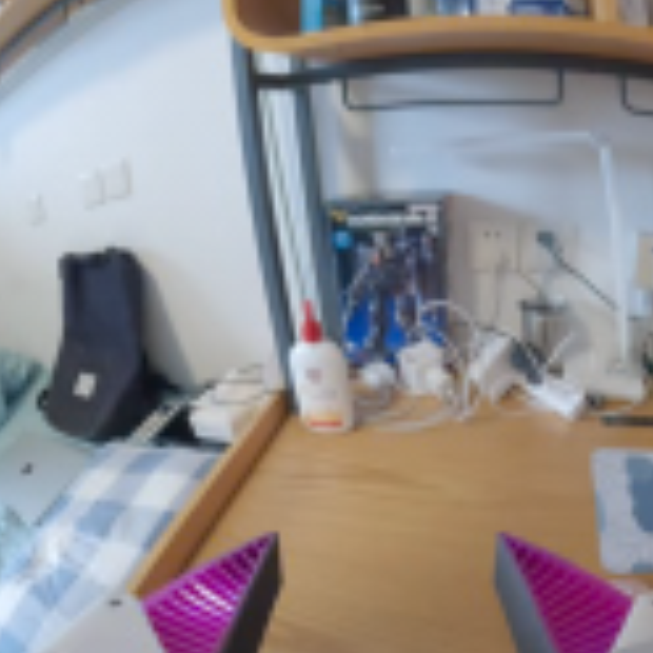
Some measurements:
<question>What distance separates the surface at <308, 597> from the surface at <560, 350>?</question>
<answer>Approximately 22.2 inches</answer>
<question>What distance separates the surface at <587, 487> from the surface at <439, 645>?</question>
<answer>Approximately 11.3 inches</answer>
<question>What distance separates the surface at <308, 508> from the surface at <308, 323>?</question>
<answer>Approximately 9.9 inches</answer>
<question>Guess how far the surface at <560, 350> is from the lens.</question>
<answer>Approximately 28.0 inches</answer>
